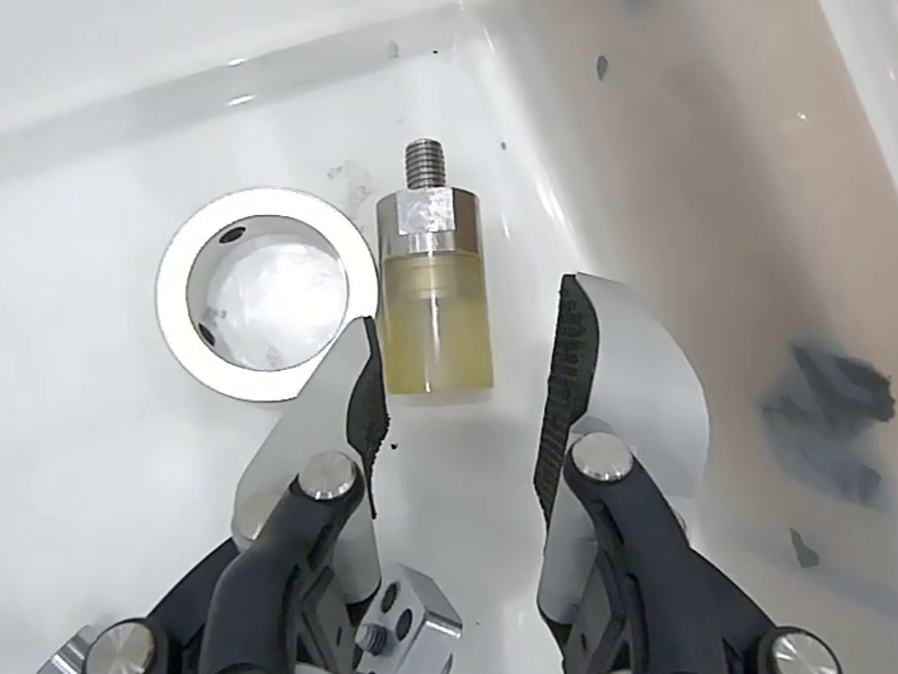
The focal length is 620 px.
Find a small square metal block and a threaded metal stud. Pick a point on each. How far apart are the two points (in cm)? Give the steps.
Small square metal block: at (406, 630), depth ≈ 12.9 cm
Threaded metal stud: at (433, 281), depth ≈ 13.4 cm
Difference across the image ≈ 7.3 cm
Depth difference = 13.4 − 12.9 = 0.5 cm
Distance = √(difference across the image² + depth difference²) = √(7.3² + 0.5²) = 7.3 cm
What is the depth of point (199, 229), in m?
0.140
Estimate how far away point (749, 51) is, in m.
0.088
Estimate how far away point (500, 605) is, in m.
0.151
